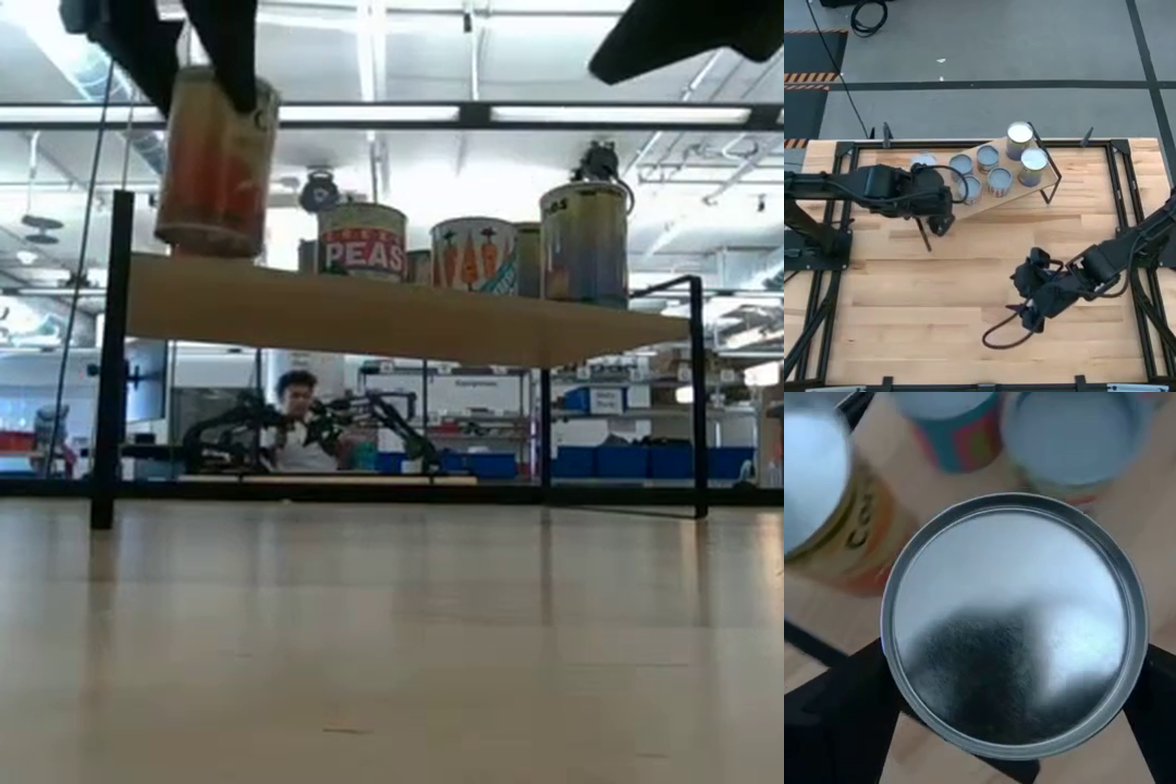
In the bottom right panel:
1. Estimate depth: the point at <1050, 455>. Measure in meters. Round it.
about 0.16 meters
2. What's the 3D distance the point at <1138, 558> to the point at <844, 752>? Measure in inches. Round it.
about 14 inches
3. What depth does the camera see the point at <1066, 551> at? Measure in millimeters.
about 88 millimeters
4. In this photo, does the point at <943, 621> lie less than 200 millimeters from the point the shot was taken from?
yep
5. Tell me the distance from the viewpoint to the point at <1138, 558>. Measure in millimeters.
about 352 millimeters
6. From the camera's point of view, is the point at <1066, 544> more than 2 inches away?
yep
